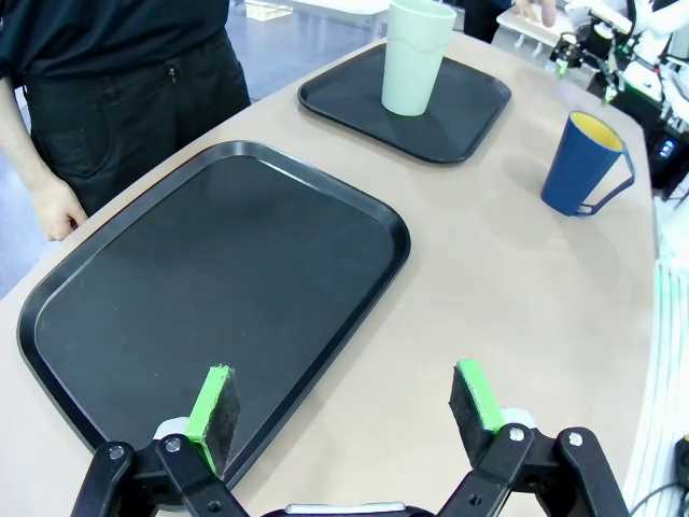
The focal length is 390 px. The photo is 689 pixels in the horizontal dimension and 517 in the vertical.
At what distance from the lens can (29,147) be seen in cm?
41.8

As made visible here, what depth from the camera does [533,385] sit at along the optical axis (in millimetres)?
305

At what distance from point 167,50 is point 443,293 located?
480 millimetres

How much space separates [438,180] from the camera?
45.1 centimetres

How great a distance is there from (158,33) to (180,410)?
18.20 inches

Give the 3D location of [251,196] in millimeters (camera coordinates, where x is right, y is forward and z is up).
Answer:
(-98, 401, 74)

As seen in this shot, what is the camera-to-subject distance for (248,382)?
0.283 meters

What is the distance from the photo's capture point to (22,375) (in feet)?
0.840

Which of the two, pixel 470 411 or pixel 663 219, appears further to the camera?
pixel 663 219

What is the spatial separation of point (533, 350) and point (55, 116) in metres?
0.645

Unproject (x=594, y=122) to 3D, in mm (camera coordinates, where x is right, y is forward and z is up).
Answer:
(307, 385, 176)

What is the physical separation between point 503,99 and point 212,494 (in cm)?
67.9

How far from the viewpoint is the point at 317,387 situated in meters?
0.291

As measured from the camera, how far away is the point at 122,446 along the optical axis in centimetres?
9.0

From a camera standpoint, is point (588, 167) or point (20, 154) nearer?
point (588, 167)

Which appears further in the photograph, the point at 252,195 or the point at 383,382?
the point at 252,195

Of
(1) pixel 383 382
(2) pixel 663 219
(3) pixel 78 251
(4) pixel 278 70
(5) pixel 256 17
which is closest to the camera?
(1) pixel 383 382

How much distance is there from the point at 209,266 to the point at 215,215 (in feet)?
0.210

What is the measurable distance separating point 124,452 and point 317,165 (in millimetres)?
398

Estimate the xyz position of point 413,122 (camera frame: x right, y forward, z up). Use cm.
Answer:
(9.9, 51.8, 20.3)

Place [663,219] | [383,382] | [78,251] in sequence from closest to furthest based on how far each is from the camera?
[383,382]
[78,251]
[663,219]

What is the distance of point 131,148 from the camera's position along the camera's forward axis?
49.4 cm

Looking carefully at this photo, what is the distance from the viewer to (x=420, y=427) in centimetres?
27.9
